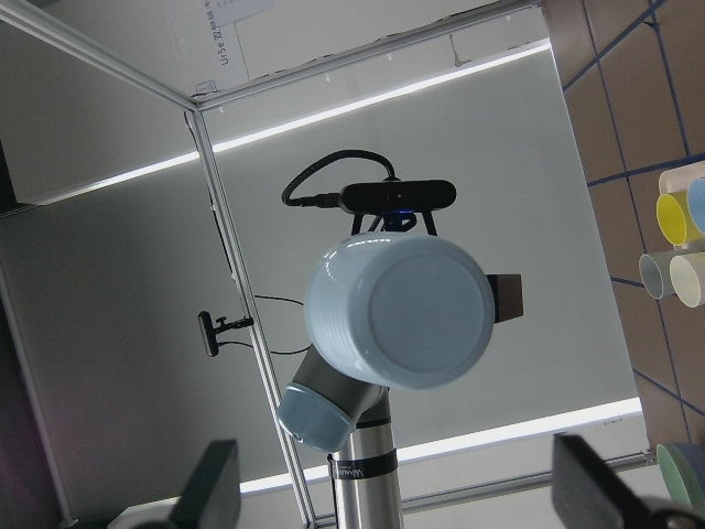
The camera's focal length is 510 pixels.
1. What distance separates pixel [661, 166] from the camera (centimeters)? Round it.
I'd estimate 88 centimeters.
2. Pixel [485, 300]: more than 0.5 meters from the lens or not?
No
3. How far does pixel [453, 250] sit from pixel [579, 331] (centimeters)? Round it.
Looks like 234 centimeters.
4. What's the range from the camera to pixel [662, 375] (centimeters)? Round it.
Estimated at 110 centimeters.
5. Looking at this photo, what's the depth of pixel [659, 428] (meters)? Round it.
Around 1.20 meters.
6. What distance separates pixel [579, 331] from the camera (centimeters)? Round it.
Estimated at 231 centimeters.
